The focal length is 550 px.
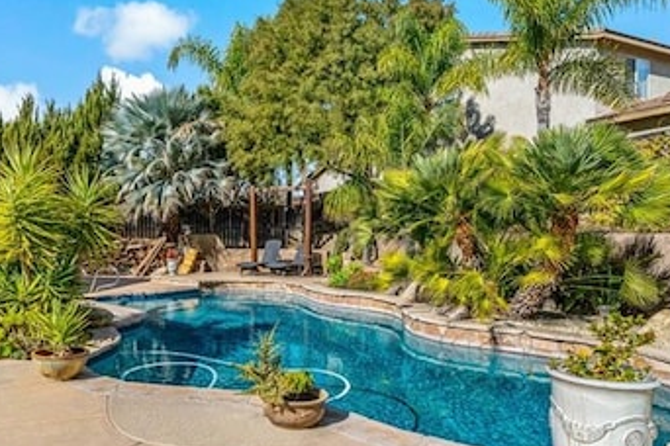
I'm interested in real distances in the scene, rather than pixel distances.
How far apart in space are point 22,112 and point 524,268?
650 inches

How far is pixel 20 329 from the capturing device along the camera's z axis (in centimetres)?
649

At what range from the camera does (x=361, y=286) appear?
561 inches

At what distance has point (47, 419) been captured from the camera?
4.32 meters

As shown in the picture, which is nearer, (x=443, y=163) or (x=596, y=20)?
(x=443, y=163)

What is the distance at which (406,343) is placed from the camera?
10.0m

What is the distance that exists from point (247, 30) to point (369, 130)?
7.21 meters

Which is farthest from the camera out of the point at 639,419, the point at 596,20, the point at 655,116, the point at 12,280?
the point at 655,116

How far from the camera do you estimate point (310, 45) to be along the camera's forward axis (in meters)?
17.8

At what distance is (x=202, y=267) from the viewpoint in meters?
18.2

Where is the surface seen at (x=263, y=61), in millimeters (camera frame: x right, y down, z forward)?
(-2463, -5323, 18095)

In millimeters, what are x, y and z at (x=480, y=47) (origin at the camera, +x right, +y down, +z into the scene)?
(4881, -6079, 20174)

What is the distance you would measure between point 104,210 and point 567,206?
692 cm

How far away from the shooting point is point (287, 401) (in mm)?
4437

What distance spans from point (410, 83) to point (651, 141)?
6249mm

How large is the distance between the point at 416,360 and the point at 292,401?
193 inches

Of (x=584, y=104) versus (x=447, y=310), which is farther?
(x=584, y=104)

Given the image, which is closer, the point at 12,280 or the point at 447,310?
the point at 12,280

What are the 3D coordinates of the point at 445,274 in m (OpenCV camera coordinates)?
(1.92, 0.95, 10.45)

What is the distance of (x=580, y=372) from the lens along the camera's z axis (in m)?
4.00

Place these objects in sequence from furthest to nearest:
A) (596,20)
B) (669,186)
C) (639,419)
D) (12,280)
(596,20) → (669,186) → (12,280) → (639,419)

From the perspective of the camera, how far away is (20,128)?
56.1 ft

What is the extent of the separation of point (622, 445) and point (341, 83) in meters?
15.1
